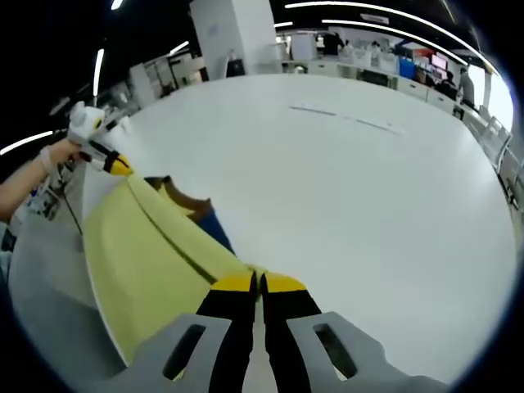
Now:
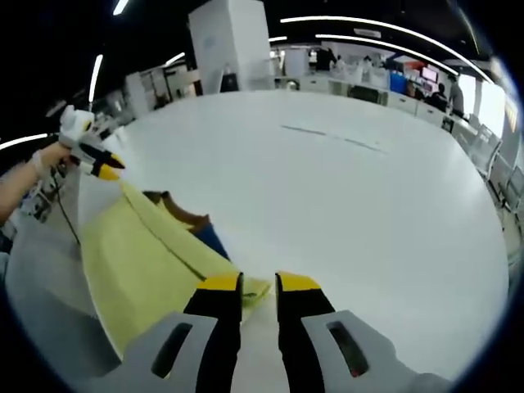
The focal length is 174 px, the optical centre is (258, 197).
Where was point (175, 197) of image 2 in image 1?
[176, 181]
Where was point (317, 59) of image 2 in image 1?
[324, 44]
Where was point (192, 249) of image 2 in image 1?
[192, 236]
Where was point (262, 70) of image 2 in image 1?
[268, 54]
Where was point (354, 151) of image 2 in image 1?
[366, 132]
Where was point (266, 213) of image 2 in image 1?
[272, 196]
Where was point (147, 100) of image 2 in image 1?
[153, 89]
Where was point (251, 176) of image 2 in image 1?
[257, 158]
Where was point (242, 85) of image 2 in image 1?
[249, 70]
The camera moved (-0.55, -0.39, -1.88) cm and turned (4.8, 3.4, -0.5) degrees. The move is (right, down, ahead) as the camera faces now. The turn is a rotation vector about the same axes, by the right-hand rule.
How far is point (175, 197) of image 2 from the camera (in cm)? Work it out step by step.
Same point in image 1: (176, 181)
Lens distortion: too large to triangulate
Depth by eye ≈ 27.6 cm
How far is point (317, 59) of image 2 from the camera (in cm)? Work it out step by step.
Same point in image 1: (324, 44)
Lens distortion: too large to triangulate
Depth by eye ≈ 303.5 cm
